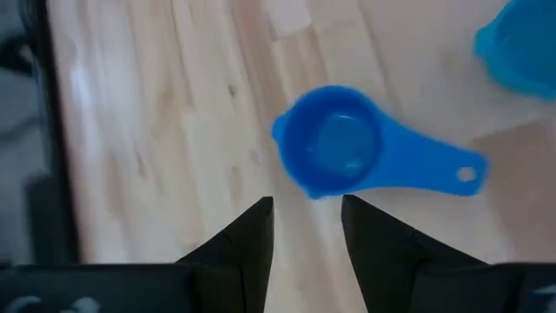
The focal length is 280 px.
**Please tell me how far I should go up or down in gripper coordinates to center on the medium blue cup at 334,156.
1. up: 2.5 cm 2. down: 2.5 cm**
2.

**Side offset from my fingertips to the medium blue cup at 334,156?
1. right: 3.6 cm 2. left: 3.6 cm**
1.

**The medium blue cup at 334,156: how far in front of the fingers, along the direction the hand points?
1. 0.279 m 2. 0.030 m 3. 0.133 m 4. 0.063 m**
3.

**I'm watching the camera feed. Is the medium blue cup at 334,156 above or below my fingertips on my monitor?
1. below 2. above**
2.

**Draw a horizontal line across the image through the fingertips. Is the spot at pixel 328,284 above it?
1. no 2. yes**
1.

